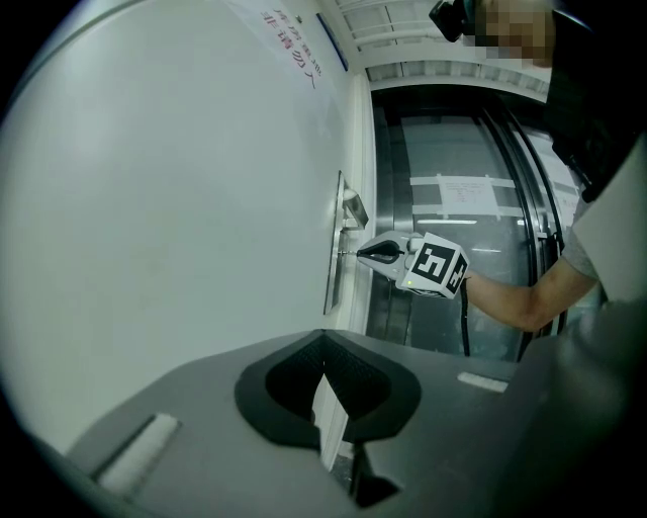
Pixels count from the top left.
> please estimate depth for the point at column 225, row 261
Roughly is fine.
I'd say 12cm.
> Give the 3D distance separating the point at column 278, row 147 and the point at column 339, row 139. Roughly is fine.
Around 25cm, point to point.
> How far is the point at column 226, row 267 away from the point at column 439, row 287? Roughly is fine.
Somewhere around 24cm.
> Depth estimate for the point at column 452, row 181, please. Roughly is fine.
The point at column 452, row 181 sits about 63cm away.
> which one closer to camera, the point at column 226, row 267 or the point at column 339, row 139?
the point at column 226, row 267
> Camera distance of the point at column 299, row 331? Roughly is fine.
Around 23cm.
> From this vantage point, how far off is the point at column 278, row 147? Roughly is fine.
Estimated at 16cm.
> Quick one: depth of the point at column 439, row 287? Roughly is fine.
Maybe 17cm.
